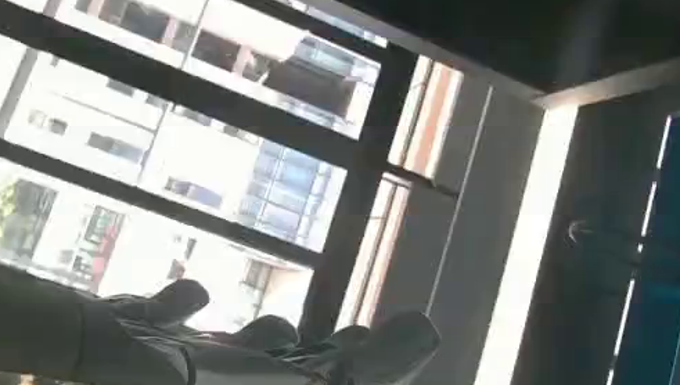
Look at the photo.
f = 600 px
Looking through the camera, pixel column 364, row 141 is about 2.76 m away.
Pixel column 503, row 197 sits 2.79 m from the camera.
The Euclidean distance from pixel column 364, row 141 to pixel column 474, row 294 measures 0.83 m.
